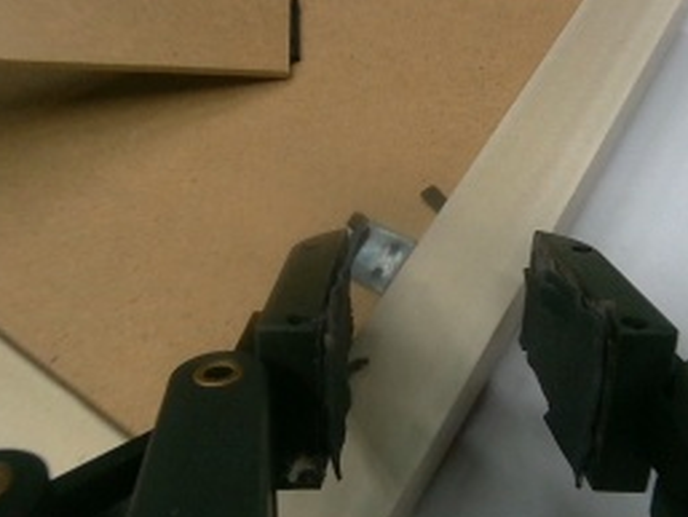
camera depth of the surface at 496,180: 114 millimetres
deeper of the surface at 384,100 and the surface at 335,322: The surface at 384,100
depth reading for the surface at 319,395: 72 millimetres
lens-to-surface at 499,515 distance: 110 millimetres
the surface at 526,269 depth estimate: 91 millimetres
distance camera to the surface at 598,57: 134 millimetres
